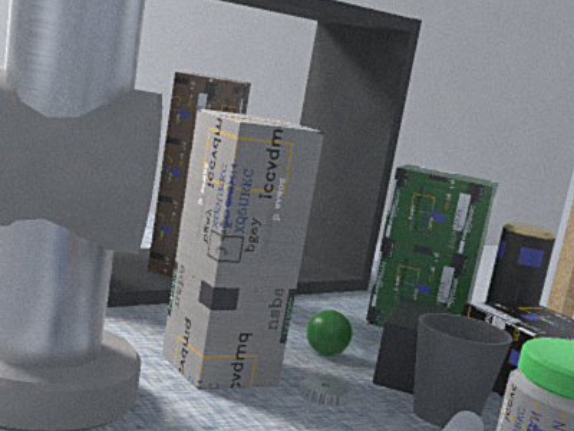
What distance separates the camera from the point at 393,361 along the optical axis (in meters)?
0.757

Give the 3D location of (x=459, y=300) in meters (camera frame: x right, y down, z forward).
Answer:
(0.178, 0.088, 0.915)

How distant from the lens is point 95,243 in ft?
1.905

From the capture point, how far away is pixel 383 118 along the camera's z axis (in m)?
1.060

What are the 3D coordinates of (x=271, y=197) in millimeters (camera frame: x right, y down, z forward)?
(-12, -13, 675)

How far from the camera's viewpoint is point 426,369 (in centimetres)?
69.3

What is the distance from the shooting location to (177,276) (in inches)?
28.50

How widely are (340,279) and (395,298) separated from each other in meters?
0.136

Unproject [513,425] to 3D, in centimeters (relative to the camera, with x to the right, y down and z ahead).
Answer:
(12.2, 11.4, 47.8)

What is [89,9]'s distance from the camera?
536 mm

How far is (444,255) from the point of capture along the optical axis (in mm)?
915

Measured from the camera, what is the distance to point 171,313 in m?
0.730

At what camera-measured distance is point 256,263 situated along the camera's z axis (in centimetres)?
68.2
